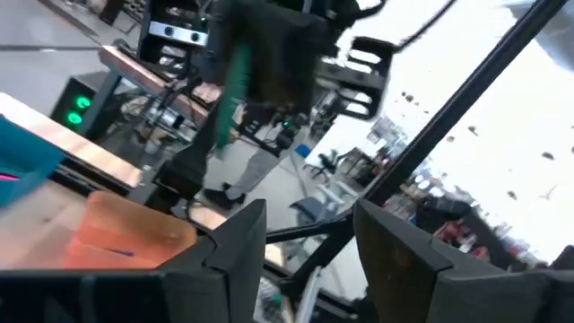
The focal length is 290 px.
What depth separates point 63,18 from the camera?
13.127 ft

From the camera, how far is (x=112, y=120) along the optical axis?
6.836 feet

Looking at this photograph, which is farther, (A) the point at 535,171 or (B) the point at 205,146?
(A) the point at 535,171

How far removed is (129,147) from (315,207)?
4.798 ft

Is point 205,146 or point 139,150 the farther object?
point 139,150

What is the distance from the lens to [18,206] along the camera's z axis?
0.437 metres

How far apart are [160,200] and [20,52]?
3136mm

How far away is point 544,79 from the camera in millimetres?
2855

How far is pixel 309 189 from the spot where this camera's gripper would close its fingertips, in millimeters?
4288

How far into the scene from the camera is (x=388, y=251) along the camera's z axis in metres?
0.076

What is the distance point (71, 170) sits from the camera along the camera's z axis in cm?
55.0

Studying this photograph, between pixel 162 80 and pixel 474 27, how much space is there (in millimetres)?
2834

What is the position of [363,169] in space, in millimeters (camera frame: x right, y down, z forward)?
(1167, 79, 4543)

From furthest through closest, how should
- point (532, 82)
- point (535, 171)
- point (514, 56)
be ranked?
point (535, 171)
point (532, 82)
point (514, 56)

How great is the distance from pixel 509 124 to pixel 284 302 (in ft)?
11.926

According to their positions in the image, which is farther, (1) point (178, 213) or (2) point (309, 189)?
(2) point (309, 189)

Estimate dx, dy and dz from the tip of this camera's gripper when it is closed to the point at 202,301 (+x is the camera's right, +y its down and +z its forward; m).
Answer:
(-0.024, 0.002, -0.065)

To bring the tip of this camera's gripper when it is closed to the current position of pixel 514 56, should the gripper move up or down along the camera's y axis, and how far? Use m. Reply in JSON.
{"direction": "up", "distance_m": 0.212}

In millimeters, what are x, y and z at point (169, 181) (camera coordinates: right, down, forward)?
(-229, 34, 555)

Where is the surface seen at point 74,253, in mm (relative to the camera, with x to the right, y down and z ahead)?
(-289, 121, 389)

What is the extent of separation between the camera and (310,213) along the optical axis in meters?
2.247

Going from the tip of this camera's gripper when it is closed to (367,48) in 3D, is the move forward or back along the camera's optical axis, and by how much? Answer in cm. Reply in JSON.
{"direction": "forward", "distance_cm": 14.3}

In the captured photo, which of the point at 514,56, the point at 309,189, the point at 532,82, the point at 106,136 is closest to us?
the point at 514,56

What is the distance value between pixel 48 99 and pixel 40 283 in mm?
2981

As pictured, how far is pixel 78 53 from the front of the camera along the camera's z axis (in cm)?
339.6

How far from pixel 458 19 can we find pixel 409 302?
11.301 ft

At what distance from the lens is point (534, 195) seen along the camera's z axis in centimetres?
334.8
